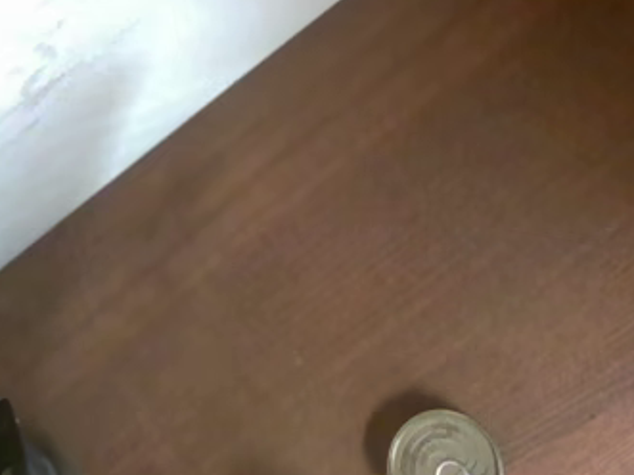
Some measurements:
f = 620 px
Estimate how much forward motion is left before the fingertips come level with the tin can seen at x=445, y=464. (Unit: centimetres) -> 23.1 cm ahead.
how far to strafe and how far to raise or lower to aim at the tin can seen at x=445, y=464
(Unit: centimetres) -> Shift it 6.2 cm to the right and 25.8 cm down.
